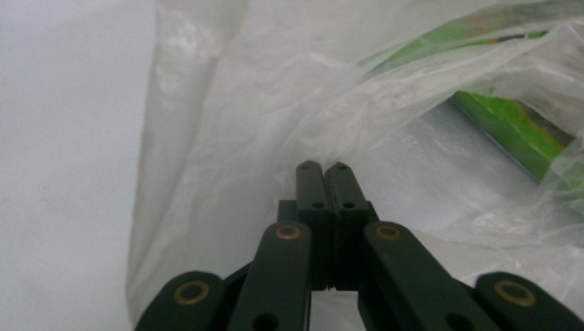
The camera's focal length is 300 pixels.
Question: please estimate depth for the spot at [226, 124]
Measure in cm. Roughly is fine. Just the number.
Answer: 11

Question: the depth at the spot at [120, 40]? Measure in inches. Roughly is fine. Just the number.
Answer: 5

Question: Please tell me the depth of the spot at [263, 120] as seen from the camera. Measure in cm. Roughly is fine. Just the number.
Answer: 11

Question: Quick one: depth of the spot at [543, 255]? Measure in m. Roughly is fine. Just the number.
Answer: 0.13

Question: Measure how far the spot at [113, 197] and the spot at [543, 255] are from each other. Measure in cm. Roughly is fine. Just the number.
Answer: 18

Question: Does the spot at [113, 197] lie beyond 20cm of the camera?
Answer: Nope

